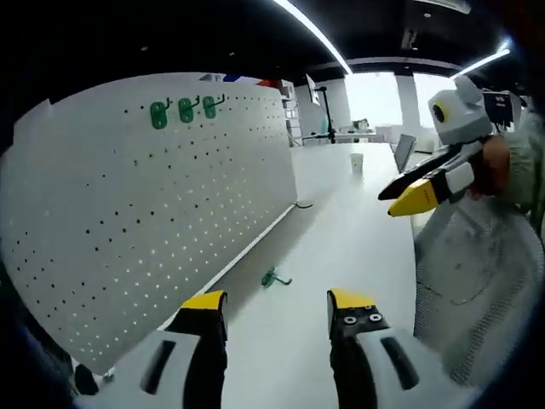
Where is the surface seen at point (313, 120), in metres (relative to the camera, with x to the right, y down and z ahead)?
(1.116, -2.592, 4.806)

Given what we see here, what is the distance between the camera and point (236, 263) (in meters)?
0.367

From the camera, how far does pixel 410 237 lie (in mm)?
315

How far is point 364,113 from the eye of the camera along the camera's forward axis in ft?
14.191

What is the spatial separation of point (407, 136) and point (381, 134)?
253.7cm

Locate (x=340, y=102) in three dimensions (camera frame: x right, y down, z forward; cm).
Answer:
(196.0, -322.7, 458.0)

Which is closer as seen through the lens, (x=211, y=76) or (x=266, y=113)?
(x=266, y=113)

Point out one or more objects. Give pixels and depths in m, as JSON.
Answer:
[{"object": "loose green hook", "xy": [272, 278], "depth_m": 0.306}, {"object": "white desk", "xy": [341, 248], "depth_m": 0.348}, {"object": "white pegboard", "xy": [145, 213], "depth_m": 0.205}]

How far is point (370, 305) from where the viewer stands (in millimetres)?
79

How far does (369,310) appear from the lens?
7.5 centimetres

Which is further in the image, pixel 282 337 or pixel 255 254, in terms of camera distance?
pixel 255 254

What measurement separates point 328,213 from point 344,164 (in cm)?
60.4

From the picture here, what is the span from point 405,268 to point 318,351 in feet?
0.682

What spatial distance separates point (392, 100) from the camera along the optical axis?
369.0 cm

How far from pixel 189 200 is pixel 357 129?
4026mm

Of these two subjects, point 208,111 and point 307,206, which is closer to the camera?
point 208,111

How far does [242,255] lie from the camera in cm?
38.6

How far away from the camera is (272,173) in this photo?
1.500ft
